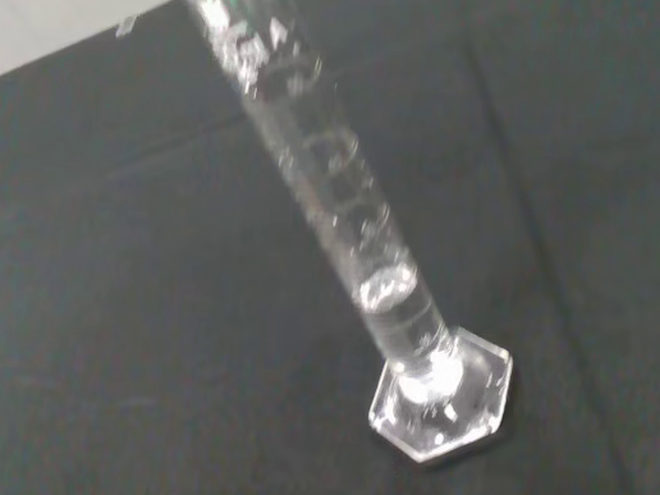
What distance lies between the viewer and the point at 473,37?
1.730 ft

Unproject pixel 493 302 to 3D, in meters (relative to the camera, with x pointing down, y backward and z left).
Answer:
(0.025, -0.346, -0.073)

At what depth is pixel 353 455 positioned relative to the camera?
31.7 cm

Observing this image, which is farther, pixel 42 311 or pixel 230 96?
pixel 230 96

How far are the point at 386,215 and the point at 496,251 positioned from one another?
0.410 feet

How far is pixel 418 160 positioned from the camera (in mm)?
449

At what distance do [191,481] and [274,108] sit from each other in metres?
0.191

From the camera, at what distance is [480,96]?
0.472m

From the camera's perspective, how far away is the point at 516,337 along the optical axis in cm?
32.6

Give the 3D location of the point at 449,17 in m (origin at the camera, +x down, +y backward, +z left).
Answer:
(-0.166, -0.564, -0.086)

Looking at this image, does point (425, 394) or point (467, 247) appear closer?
point (425, 394)

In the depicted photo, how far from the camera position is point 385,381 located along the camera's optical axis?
0.331 metres

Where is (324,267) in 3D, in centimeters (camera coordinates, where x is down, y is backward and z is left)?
(1.1, -41.3, 0.3)

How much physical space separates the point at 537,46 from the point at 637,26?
0.059m

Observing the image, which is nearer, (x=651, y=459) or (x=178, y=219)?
(x=651, y=459)

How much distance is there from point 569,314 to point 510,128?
0.146 metres

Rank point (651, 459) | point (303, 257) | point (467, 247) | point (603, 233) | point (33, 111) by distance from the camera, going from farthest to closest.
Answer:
point (33, 111) > point (303, 257) > point (467, 247) > point (603, 233) > point (651, 459)

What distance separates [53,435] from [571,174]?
293mm

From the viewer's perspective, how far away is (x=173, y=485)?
0.347 metres

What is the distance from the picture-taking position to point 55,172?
65.0cm

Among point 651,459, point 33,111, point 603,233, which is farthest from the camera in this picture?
point 33,111

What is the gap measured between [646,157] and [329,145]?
20.6 centimetres

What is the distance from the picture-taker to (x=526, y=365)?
31.4cm
